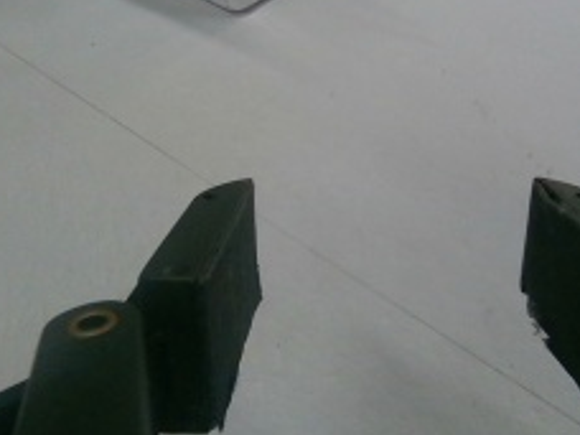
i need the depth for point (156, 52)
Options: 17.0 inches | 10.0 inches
10.0 inches
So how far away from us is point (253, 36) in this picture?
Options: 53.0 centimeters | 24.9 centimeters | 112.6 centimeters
24.9 centimeters
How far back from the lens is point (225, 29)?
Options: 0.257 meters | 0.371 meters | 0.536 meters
0.257 meters
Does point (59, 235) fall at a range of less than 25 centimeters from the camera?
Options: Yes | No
Yes
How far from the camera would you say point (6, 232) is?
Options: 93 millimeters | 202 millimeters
202 millimeters
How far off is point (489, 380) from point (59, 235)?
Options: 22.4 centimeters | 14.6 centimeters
14.6 centimeters
